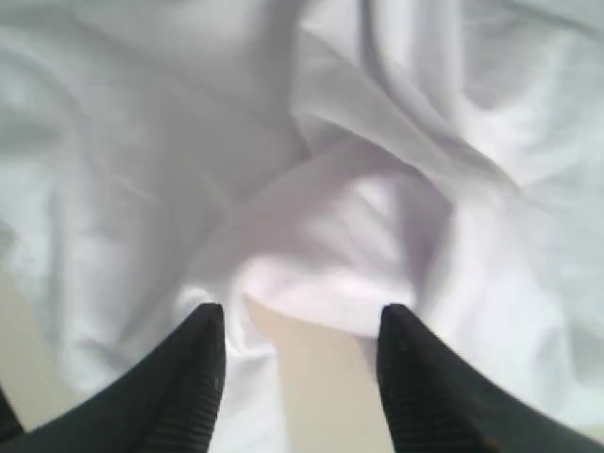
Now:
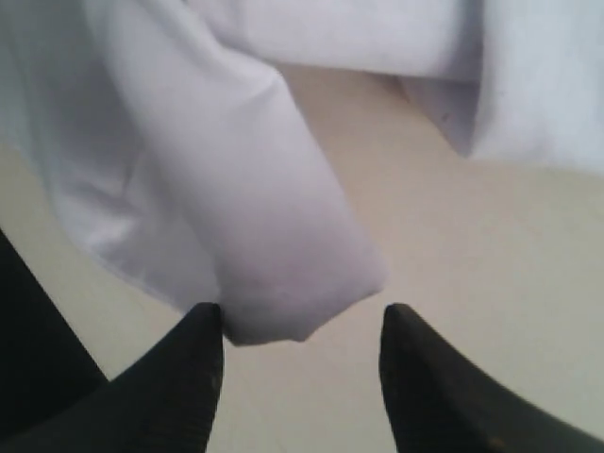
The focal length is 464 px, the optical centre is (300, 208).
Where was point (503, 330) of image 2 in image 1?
out of view
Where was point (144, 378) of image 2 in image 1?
on the gripper
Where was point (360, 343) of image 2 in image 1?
out of view
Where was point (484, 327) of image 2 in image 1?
out of view
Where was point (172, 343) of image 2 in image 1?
on the gripper
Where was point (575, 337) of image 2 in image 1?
out of view
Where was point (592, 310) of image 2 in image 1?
out of view
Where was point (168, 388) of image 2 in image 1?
on the gripper
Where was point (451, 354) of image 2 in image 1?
on the gripper
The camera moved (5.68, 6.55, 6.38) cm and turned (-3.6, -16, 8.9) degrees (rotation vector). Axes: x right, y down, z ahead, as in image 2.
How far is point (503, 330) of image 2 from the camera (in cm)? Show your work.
Same point in image 1: out of view, so can't triangulate
Depth by eye ~ 15.0 cm
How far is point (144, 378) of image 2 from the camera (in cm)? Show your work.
Same point in image 1: it moves with the camera, so can't triangulate
Depth by eye ~ 8.1 cm
